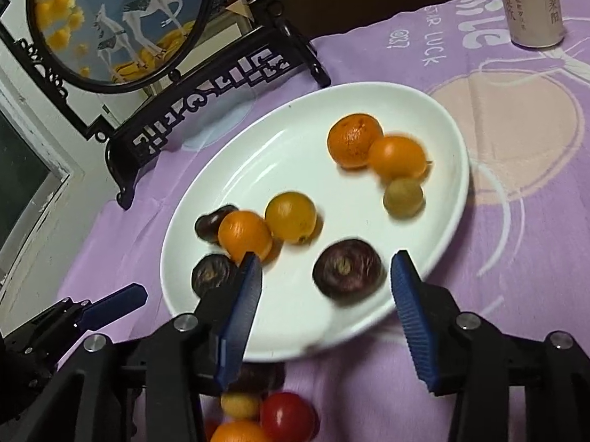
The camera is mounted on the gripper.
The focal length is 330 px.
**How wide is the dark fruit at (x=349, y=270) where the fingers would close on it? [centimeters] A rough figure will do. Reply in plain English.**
The true width of the dark fruit at (x=349, y=270) is 4 centimeters.

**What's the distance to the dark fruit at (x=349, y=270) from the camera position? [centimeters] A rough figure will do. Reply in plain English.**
The estimated depth of the dark fruit at (x=349, y=270) from the camera is 18 centimeters.

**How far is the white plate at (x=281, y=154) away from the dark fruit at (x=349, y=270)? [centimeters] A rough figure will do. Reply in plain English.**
The distance from the white plate at (x=281, y=154) to the dark fruit at (x=349, y=270) is 18 centimeters.

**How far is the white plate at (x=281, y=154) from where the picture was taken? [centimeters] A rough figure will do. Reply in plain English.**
The z-distance from the camera to the white plate at (x=281, y=154) is 33 centimeters.

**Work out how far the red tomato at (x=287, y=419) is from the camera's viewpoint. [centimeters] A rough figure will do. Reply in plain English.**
The red tomato at (x=287, y=419) sits 13 centimeters from the camera.

